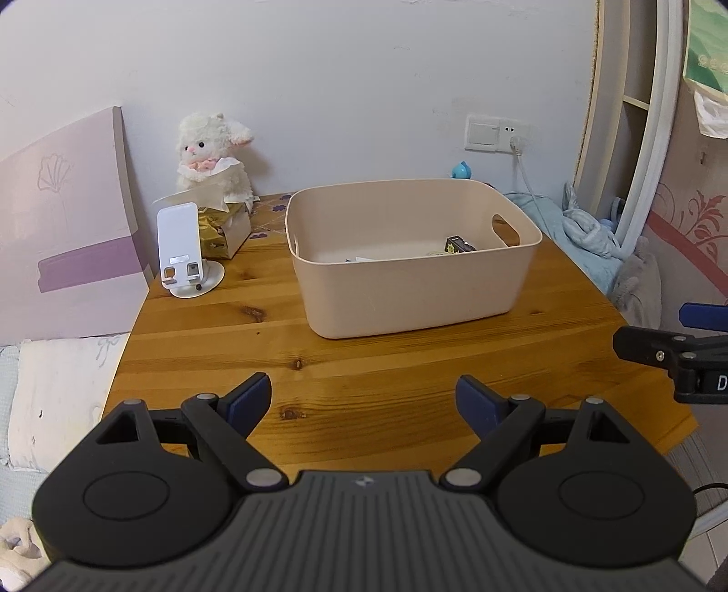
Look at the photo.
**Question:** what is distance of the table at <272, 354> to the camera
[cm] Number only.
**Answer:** 38.6

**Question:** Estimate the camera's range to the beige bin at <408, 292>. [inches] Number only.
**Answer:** 13.8

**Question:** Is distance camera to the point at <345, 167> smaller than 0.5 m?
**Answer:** no

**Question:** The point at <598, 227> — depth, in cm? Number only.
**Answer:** 67.8

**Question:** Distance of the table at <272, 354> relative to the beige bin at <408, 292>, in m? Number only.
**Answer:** 0.174

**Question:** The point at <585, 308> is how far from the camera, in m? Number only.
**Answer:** 0.442

